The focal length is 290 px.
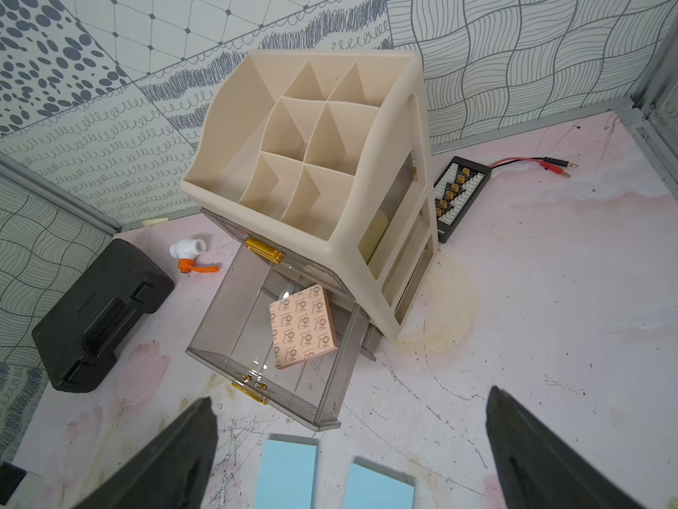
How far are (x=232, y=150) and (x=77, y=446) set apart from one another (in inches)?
21.97

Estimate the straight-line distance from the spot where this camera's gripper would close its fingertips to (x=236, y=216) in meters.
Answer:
0.184

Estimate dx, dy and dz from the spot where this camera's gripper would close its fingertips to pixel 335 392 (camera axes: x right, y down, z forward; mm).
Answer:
(-7, 73, 177)

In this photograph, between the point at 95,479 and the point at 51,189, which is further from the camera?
the point at 51,189

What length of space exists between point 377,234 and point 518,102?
415 millimetres

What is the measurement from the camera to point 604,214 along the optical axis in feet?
1.252

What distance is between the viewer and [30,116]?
1.732ft

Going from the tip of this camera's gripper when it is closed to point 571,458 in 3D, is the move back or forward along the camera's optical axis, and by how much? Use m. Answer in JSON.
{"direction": "back", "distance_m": 0.032}

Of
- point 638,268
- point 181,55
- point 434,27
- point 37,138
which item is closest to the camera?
point 638,268

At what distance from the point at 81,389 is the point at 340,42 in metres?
0.697

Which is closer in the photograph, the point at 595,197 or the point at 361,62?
the point at 361,62

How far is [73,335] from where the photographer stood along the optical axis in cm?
53.9

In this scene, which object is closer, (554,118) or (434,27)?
(434,27)

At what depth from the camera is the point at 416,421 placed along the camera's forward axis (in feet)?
1.157

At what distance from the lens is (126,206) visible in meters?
0.736

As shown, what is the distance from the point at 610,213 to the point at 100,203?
3.379ft

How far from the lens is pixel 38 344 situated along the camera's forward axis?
56.0 cm

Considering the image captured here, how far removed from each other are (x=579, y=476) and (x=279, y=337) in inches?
12.35

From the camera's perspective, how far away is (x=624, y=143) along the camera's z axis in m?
0.415

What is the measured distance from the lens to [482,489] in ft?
0.997

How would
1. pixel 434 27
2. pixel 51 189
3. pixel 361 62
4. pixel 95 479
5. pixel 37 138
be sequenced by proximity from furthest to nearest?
1. pixel 51 189
2. pixel 37 138
3. pixel 95 479
4. pixel 434 27
5. pixel 361 62

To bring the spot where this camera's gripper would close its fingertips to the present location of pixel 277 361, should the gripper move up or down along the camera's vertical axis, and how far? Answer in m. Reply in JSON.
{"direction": "down", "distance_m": 0.066}

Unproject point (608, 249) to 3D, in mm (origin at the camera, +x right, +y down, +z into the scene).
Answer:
(354, -6, 361)

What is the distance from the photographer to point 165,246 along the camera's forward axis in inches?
26.49

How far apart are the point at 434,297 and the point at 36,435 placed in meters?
0.752

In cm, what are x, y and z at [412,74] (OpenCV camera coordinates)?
(5.5, -12.4, 20.8)

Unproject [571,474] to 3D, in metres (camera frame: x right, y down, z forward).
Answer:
(0.050, 0.044, 0.061)
